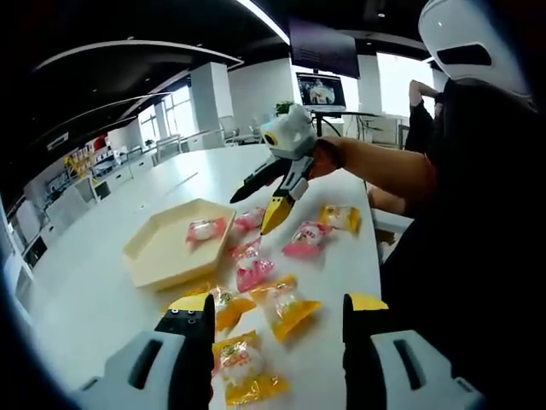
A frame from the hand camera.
camera to pixel (136, 119) distance pls
Report lengths in cm. A rough figure will do. Answer: 436
How much distance separates the camera from pixel (188, 109)? Report lengths in cm. A rough figure will do. Answer: 421
What's the distance to pixel (256, 232) from the camera position? Report lengths in cm. A rough figure will do. Answer: 28
What's the camera-distance offset of pixel (160, 190) beyond pixel (381, 296)? Report lengths in cm. A rough figure will do. Answer: 37
If you measured straight from pixel (188, 109) to pixel (160, 190) with a ruler, what would you get? Report lengths in cm. A rough figure will do. Answer: 516
distance camera pixel (307, 161)
Report lengths in cm. A rough figure will do. Answer: 26
Can you tell how far pixel (316, 109) is from the camera? Report lengths in cm. A rough figure will do. Answer: 87
